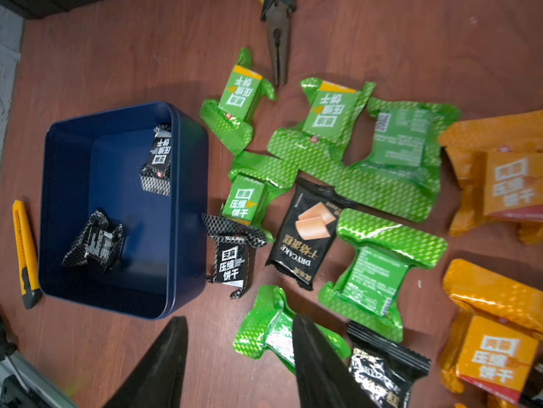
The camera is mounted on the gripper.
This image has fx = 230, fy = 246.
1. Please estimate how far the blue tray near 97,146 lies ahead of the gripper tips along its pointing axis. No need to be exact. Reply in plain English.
Depth-wise, along the approach, the blue tray near 97,146 lies in front of the fingers by 10 in.
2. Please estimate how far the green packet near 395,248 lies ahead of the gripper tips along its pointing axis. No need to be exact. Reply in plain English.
Depth-wise, along the approach, the green packet near 395,248 lies in front of the fingers by 3 in.
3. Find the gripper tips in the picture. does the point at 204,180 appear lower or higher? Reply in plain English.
In the picture, the point at 204,180 appears higher than the gripper tips.
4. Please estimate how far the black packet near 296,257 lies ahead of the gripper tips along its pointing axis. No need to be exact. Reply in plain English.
Depth-wise, along the approach, the black packet near 296,257 lies in front of the fingers by 4 in.
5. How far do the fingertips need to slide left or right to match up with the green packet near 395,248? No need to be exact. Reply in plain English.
The lateral shift required before the jaws line up with the green packet near 395,248 is 5 in to the right.
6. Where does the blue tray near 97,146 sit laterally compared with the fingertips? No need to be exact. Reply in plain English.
The lateral offset of the blue tray near 97,146 from the gripper fingertips is 8 in to the left.
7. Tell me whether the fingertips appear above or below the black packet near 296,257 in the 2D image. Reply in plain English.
In the 2D image, the fingertips are below the black packet near 296,257.
